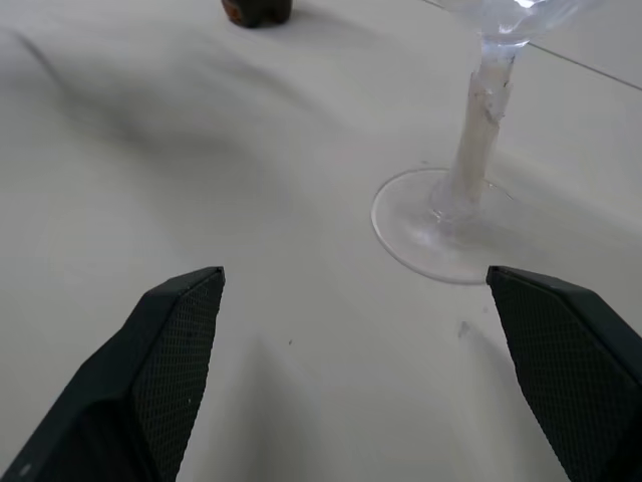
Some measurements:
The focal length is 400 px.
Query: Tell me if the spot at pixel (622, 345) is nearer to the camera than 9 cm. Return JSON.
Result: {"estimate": true}
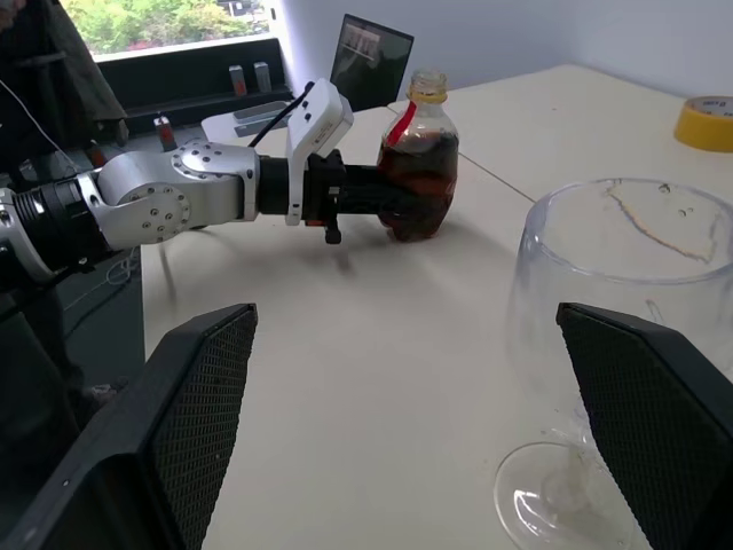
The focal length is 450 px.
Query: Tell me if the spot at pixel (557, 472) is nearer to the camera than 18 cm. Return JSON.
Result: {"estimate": false}
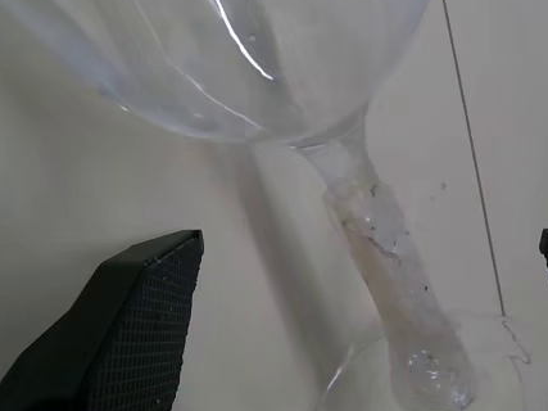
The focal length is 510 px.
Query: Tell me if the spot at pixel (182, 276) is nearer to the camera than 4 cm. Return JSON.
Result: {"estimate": false}
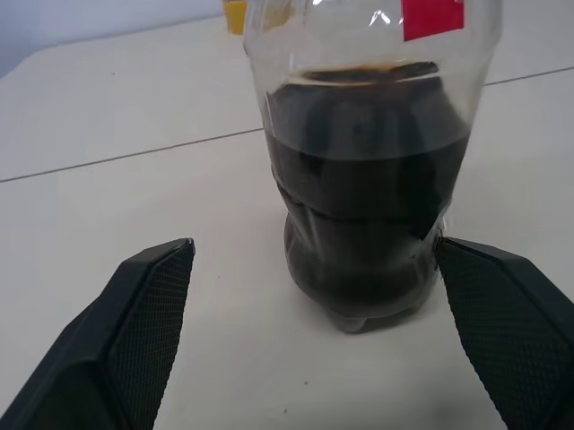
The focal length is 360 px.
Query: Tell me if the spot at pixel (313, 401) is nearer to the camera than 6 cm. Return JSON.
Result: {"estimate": false}
